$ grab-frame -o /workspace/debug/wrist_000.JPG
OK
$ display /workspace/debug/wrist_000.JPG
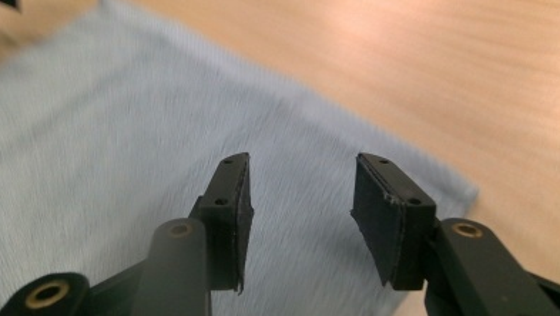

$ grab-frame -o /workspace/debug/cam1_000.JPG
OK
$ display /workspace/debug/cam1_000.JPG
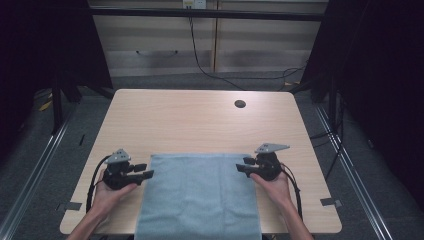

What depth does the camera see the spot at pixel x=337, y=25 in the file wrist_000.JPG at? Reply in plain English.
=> Depth: 0.218 meters.
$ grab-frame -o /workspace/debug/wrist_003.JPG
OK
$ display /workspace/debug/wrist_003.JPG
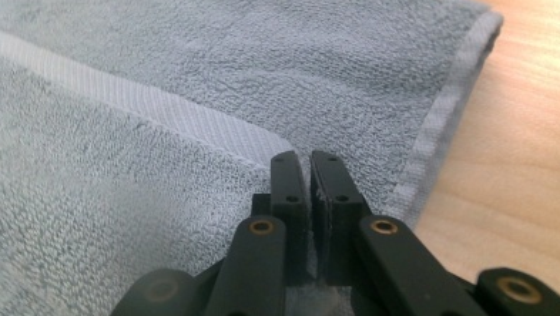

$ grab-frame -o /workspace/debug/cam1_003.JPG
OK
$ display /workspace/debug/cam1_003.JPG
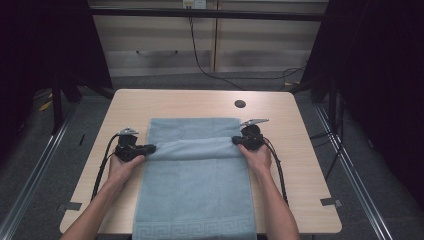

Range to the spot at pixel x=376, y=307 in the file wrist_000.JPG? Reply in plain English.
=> Depth: 0.115 meters.
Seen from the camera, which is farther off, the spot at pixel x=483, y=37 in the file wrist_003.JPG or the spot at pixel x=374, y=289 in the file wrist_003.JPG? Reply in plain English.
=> The spot at pixel x=483, y=37 in the file wrist_003.JPG is further away.
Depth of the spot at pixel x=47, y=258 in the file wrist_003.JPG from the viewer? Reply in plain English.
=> The spot at pixel x=47, y=258 in the file wrist_003.JPG sits about 0.099 meters away.
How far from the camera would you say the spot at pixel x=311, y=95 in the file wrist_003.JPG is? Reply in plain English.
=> It's about 0.122 meters away.
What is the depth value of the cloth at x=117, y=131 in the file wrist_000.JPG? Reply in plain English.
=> Roughly 0.189 meters from the viewpoint.
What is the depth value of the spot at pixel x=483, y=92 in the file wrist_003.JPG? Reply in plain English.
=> About 0.132 meters from the camera.
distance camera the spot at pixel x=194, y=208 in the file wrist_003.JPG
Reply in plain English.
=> The depth is 0.100 meters.
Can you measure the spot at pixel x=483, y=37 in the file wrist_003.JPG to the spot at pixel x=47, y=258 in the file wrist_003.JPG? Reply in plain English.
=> It comes to 0.163 meters.
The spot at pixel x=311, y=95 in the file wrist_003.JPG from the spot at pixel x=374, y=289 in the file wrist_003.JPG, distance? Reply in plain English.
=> Roughly 0.078 meters.
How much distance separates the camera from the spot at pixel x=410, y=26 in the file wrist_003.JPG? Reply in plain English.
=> 0.125 meters, roughly.
